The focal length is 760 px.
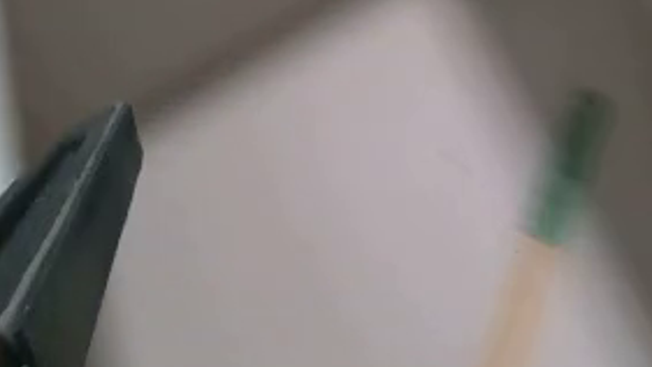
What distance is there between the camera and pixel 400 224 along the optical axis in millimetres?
339

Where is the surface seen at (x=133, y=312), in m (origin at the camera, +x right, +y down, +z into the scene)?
(-0.093, 0.062, 0.377)

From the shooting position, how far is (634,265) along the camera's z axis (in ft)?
0.958

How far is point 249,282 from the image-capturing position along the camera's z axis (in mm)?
359

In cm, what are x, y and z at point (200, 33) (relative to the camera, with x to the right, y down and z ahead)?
(-6.2, -7.4, 37.8)

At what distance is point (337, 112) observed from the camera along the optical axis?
37.0 cm

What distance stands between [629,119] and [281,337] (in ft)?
0.581

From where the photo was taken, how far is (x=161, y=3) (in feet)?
1.159

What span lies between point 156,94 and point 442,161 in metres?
0.157

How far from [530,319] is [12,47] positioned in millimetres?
250

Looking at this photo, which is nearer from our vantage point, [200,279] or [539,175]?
[539,175]

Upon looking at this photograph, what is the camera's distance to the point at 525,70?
1.098ft

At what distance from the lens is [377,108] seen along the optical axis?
1.188 ft

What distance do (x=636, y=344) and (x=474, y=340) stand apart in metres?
0.063

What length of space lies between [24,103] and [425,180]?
0.634 feet

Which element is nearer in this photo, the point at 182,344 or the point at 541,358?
the point at 541,358

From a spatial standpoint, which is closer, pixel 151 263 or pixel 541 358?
pixel 541 358

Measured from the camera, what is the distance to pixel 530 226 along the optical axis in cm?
31.4

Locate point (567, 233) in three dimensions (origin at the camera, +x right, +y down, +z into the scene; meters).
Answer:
(0.098, 0.020, 0.306)

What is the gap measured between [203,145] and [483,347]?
0.176 m

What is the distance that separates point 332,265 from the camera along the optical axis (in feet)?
1.133
